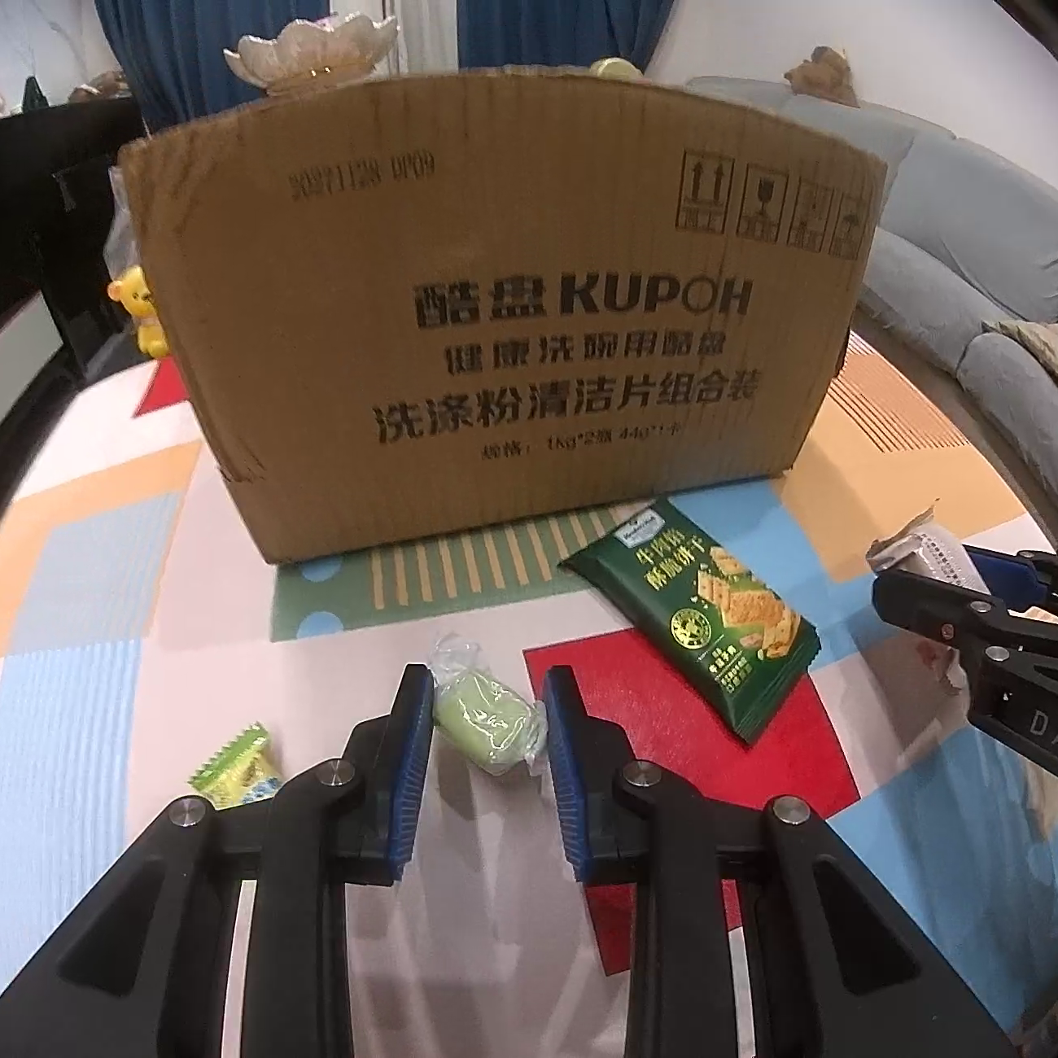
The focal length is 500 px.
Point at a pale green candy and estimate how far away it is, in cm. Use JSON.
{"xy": [482, 714], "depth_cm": 11.1}
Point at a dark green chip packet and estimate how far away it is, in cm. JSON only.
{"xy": [739, 644], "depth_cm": 14.4}
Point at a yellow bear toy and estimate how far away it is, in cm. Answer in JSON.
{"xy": [128, 288], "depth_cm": 27.4}
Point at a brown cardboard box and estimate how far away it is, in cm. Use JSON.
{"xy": [463, 299], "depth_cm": 11.4}
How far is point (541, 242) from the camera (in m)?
0.106
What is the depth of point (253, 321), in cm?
10.4
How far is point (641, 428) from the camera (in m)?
0.161
